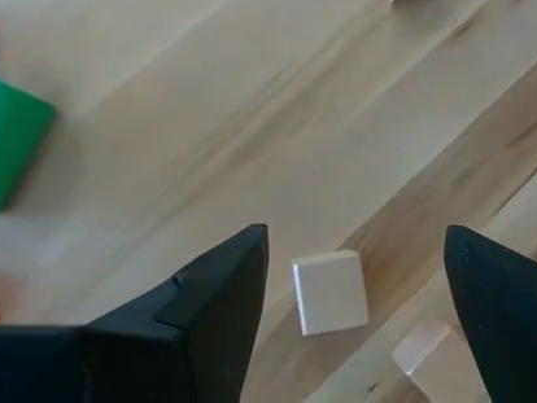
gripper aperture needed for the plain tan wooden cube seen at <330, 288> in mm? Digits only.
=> 33
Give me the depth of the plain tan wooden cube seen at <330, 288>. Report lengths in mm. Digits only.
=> 211
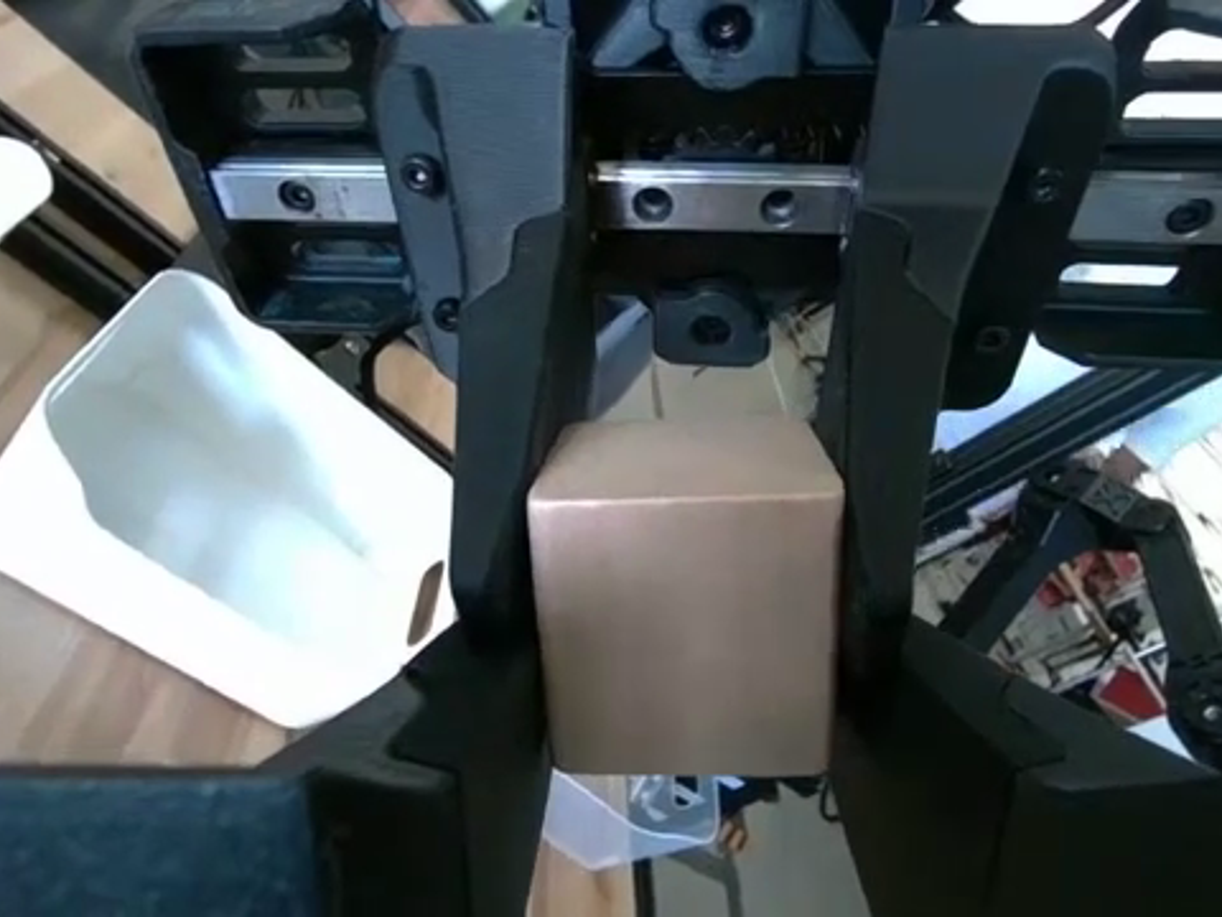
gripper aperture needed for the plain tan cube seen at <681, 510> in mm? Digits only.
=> 31
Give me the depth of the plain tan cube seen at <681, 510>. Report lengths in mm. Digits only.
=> 84
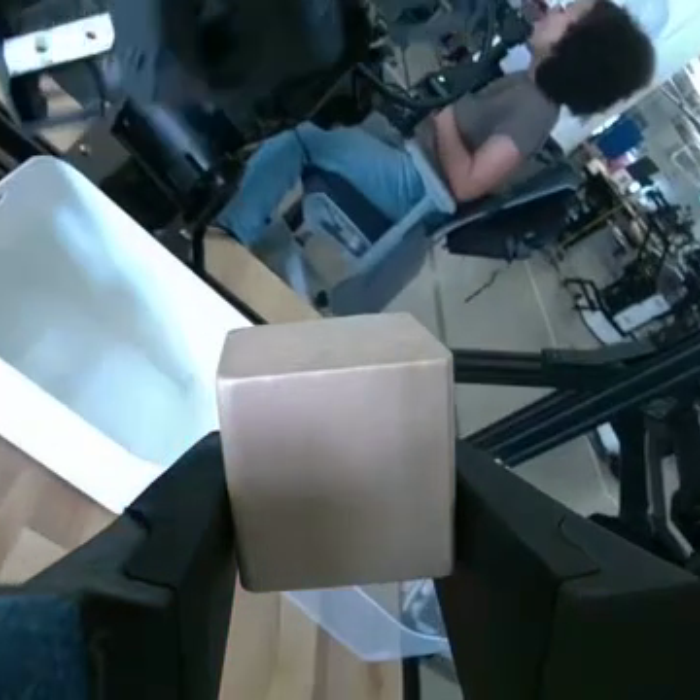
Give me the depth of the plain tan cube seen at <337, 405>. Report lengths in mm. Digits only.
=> 84
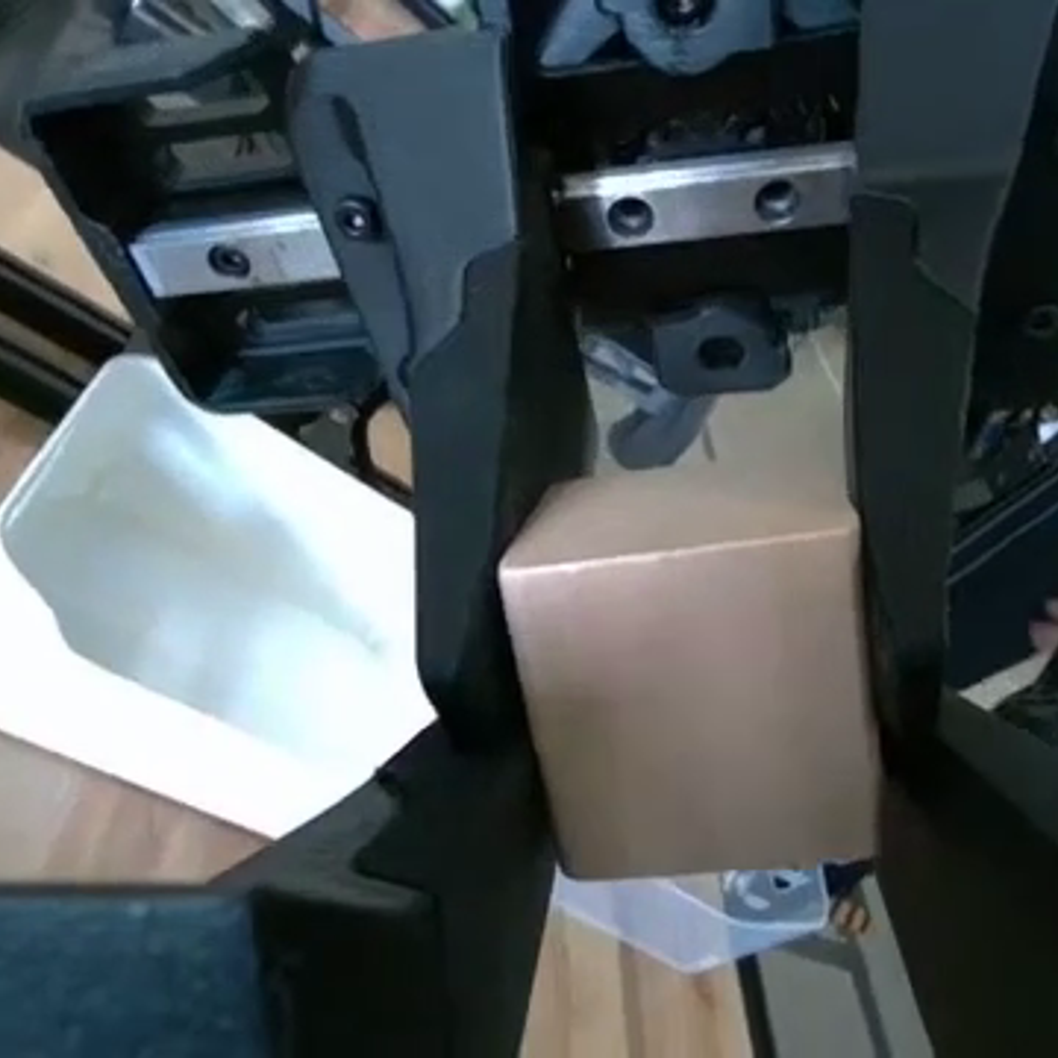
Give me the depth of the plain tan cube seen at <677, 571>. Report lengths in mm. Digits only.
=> 85
